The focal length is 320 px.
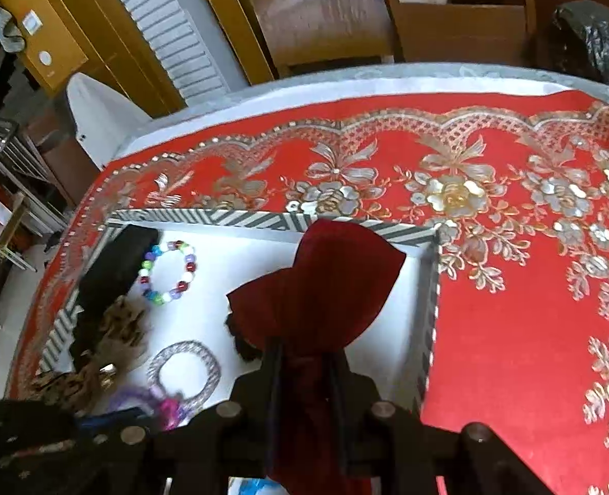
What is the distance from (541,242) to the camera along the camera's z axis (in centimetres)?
18.7

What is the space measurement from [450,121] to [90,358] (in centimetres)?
42.6

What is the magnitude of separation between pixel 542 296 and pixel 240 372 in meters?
0.217

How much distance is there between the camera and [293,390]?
10.6 cm

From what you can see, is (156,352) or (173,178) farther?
(173,178)

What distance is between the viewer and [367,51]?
713 millimetres

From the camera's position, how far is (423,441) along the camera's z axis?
6.0cm

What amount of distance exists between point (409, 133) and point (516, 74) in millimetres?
227

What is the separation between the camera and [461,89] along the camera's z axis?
313mm

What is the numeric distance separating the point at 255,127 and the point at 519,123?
0.314 m

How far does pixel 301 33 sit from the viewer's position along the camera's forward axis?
71.1 cm

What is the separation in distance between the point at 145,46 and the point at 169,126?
2.151 feet

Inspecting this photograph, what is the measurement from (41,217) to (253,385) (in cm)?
285.0

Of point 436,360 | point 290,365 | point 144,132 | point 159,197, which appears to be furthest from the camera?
point 144,132

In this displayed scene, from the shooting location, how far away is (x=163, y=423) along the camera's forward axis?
0.190 meters

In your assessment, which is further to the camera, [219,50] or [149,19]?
[219,50]

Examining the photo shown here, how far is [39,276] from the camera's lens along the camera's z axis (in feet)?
6.064

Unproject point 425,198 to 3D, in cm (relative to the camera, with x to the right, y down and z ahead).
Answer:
(9.9, -4.1, 24.0)

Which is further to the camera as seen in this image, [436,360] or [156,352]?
[156,352]

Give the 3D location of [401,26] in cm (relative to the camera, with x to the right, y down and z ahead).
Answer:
(22.2, -51.0, 56.0)

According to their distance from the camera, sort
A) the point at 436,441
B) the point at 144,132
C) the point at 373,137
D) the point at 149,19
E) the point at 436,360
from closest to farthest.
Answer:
the point at 436,441
the point at 436,360
the point at 373,137
the point at 144,132
the point at 149,19

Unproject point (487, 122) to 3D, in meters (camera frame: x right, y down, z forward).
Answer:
(0.192, -0.135, 0.271)

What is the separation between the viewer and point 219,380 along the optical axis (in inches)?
7.91
